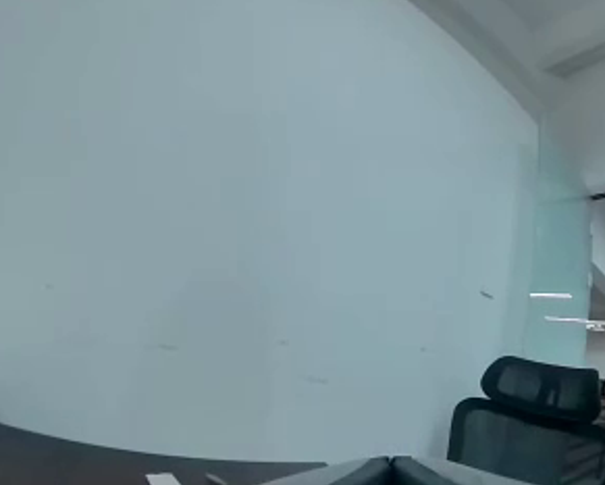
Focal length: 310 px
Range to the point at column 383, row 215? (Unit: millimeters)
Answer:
1044 mm
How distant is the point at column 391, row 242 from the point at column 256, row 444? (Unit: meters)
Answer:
0.755 m
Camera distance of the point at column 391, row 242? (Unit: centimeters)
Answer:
104.0 cm
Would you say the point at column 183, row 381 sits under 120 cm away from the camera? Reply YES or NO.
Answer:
YES
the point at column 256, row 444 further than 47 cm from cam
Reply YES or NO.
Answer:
YES
